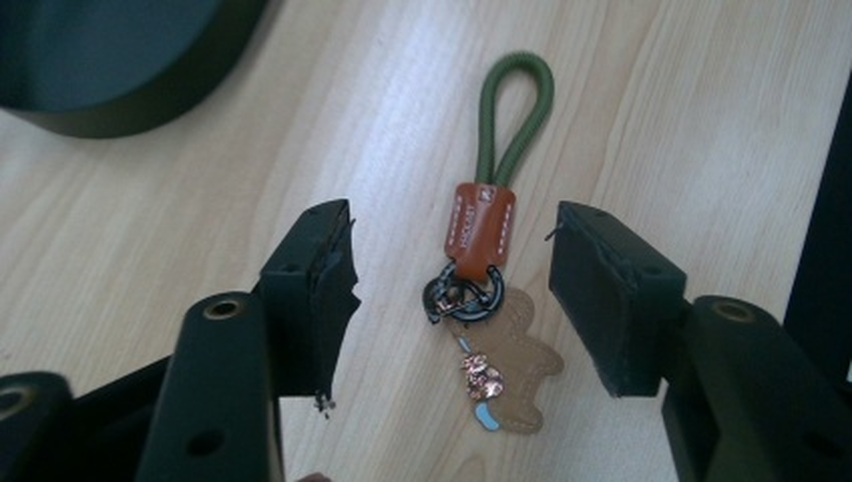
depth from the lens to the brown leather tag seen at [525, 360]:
18.5 cm
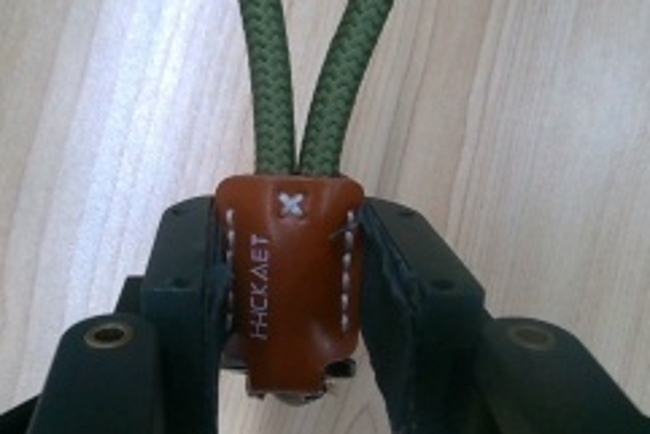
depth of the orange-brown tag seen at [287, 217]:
9.4 cm
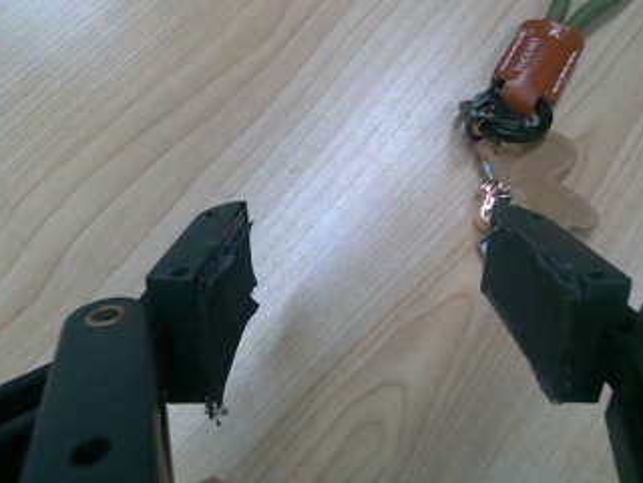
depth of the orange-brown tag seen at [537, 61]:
16.2 cm
